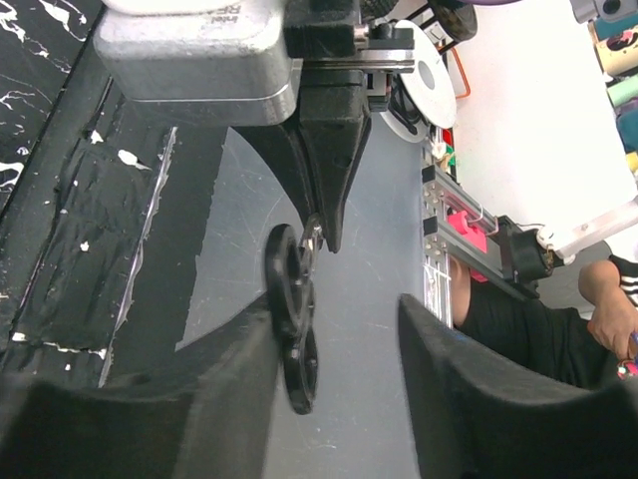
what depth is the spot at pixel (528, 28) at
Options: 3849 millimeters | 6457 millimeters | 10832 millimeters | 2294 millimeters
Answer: 2294 millimeters
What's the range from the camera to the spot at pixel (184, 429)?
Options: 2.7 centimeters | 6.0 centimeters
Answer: 6.0 centimeters
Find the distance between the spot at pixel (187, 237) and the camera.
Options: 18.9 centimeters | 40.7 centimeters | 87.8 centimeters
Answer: 40.7 centimeters
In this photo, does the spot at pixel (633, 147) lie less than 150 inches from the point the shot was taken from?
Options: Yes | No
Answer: Yes
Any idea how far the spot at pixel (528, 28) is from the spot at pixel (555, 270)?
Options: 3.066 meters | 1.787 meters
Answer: 1.787 meters
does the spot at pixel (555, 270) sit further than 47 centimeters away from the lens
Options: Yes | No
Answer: Yes
